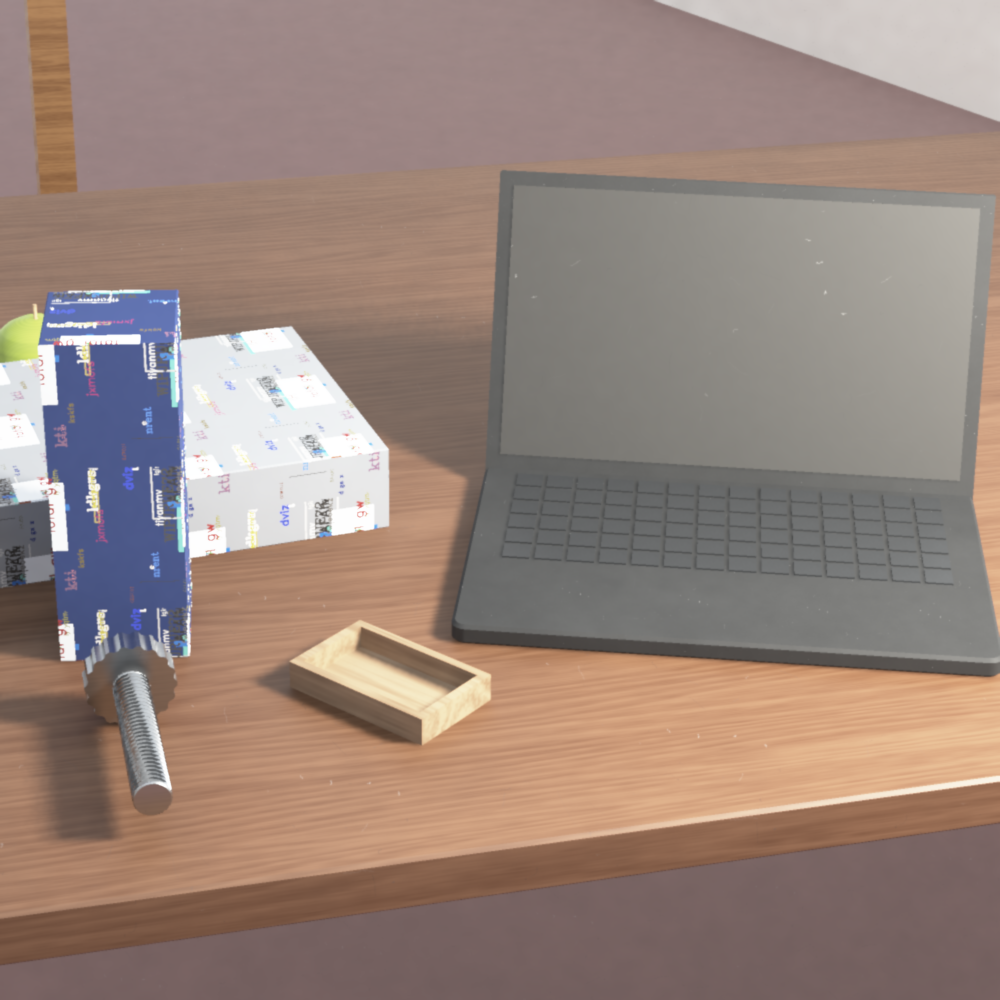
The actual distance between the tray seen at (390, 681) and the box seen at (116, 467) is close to 0.2 metres.
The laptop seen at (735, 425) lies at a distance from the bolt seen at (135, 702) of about 0.5 metres.
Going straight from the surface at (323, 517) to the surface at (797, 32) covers 3.6 metres.
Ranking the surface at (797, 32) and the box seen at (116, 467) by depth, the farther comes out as the surface at (797, 32).
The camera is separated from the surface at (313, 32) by 4.9 metres.
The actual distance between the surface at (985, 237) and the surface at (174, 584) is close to 0.5 metres.
